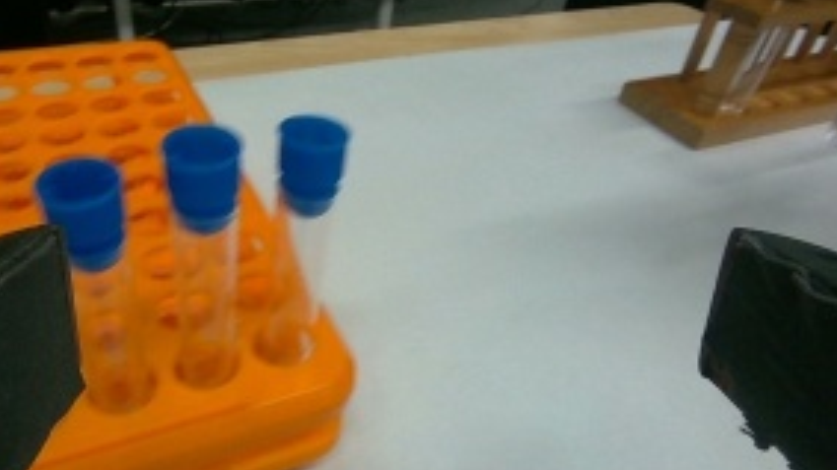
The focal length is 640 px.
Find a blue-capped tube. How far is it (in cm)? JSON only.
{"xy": [312, 134], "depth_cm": 14.2}
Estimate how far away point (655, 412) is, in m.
0.234
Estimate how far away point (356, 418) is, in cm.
22.2
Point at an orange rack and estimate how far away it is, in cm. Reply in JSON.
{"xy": [4, 113], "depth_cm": 27.4}
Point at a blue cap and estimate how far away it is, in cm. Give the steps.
Position in the image: (78, 184)
Edge pixels: (76, 161), (86, 270)
Apparent span = sqrt((86 - 76)**2 + (270 - 161)**2) = 109 px
Physical span ~ 2.2 cm
Depth = focal length * physical span / apparent span = 640 * 2.2 / 109 = 12.9 cm
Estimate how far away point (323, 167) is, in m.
0.141
